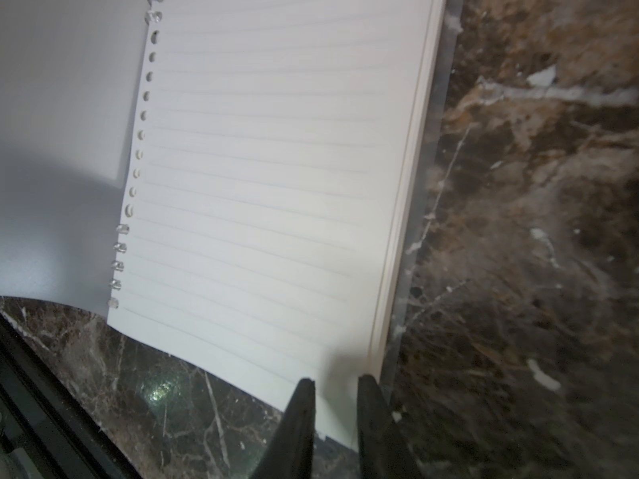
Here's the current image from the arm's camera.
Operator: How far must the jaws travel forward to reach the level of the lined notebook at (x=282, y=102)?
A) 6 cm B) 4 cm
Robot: A
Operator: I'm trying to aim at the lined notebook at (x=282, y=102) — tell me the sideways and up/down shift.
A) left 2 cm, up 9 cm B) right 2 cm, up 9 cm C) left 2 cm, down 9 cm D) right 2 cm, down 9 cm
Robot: A
